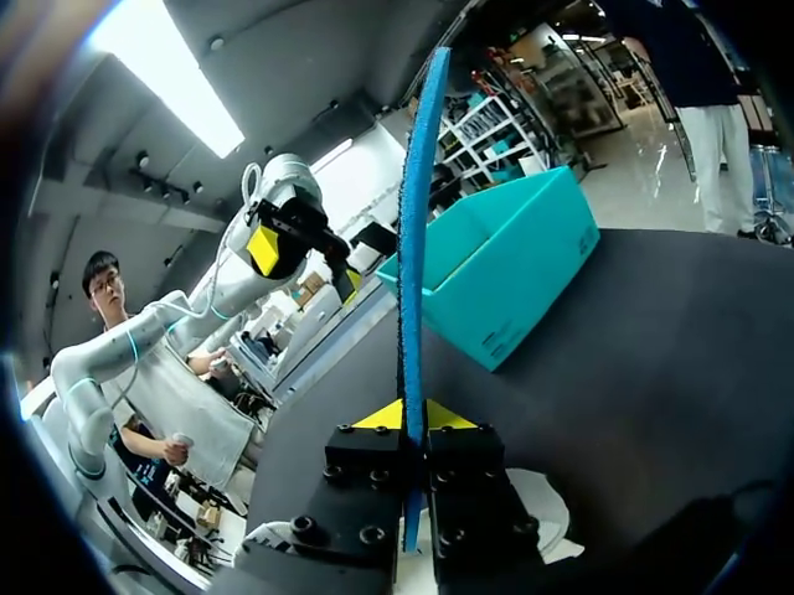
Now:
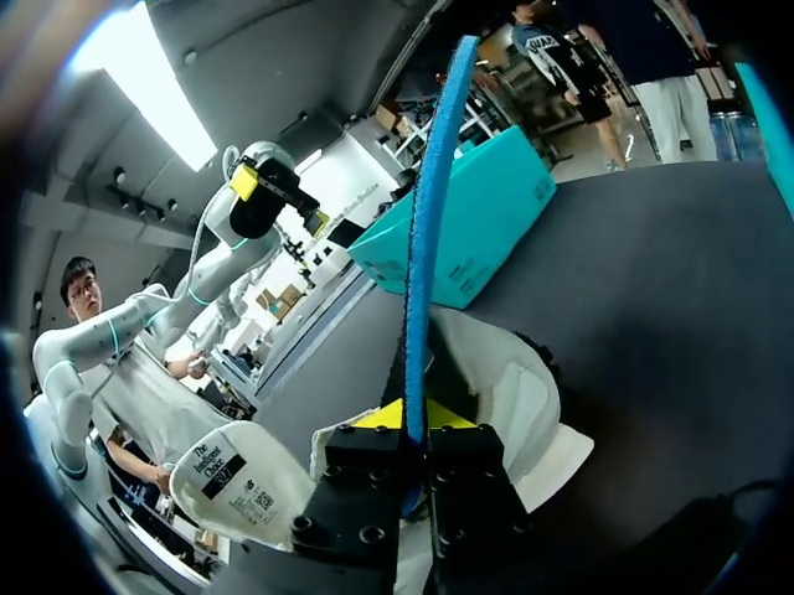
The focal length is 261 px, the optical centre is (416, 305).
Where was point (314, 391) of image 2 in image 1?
[335, 412]
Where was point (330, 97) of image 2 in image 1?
[362, 86]
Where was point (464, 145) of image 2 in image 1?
[498, 145]
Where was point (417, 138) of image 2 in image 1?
[450, 133]
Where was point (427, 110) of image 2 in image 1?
[461, 107]
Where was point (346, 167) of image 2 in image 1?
[377, 158]
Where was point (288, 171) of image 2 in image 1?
[314, 212]
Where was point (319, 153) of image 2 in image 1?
[349, 142]
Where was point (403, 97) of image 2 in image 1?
hidden
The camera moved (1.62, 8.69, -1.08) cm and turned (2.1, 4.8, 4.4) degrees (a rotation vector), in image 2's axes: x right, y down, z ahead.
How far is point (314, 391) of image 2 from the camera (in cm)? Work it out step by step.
In image 1: (335, 412)
Lens distortion: too large to triangulate
Depth by eye: about 50.8 cm
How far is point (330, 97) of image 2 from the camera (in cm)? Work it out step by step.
In image 1: (362, 86)
Lens distortion: too large to triangulate
Depth by eye: about 366.0 cm
